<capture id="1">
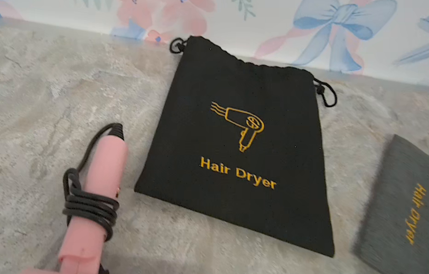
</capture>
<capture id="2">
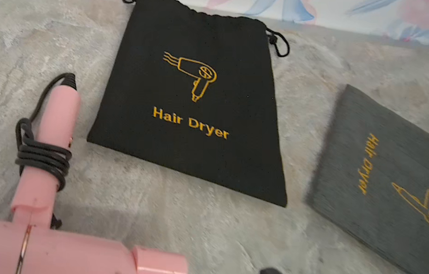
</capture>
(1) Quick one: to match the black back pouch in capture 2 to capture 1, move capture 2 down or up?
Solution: down
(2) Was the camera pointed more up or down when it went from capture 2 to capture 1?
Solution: up
